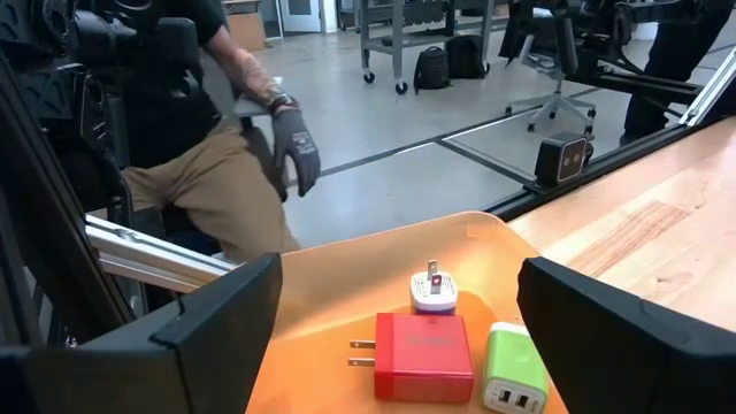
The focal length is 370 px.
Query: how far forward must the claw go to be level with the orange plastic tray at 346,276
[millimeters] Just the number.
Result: 125
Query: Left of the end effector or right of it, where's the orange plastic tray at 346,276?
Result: left
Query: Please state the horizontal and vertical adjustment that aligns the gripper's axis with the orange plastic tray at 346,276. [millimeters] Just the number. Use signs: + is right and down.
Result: -24, 80
